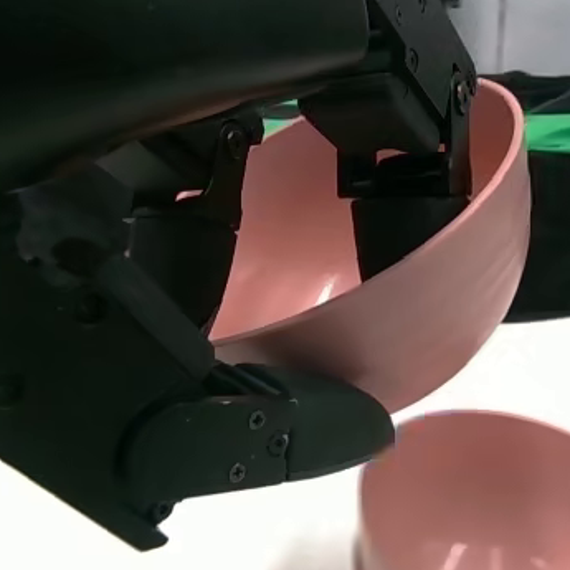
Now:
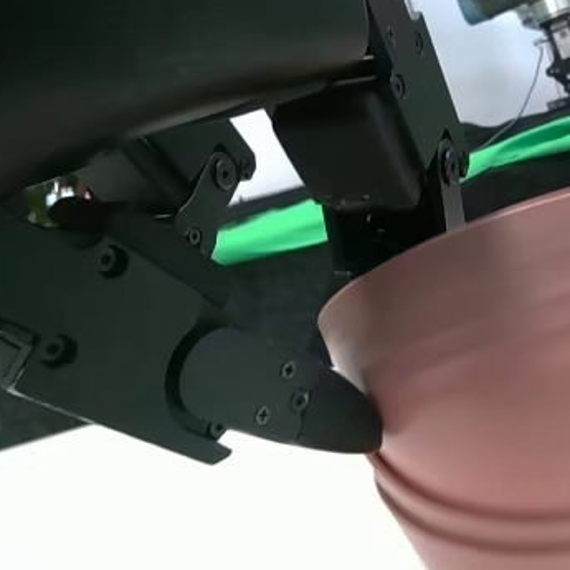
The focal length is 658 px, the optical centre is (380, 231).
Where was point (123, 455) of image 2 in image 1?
hidden
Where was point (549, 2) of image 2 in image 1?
out of view
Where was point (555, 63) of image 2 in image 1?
out of view
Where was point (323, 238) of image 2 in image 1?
hidden
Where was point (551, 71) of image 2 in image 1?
out of view
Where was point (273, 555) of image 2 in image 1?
[248, 526]
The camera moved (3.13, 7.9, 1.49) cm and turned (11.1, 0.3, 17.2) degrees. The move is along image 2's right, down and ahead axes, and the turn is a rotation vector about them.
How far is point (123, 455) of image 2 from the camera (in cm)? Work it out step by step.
Same point in image 1: hidden, so can't triangulate
Depth ≈ 44.6 cm
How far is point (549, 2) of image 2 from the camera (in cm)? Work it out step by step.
Same point in image 1: out of view, so can't triangulate
Depth ≈ 115.8 cm
